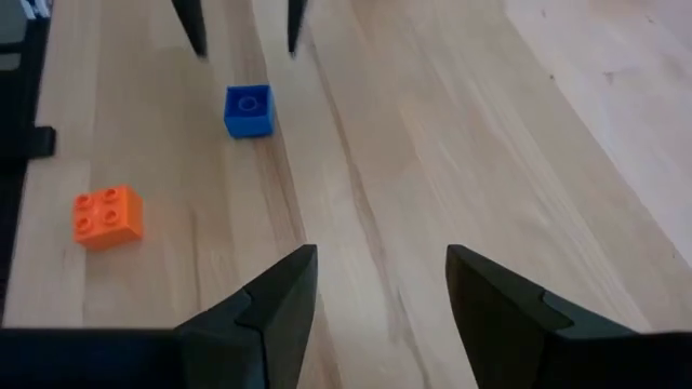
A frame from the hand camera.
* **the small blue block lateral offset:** left: 8 cm
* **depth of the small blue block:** 25 cm
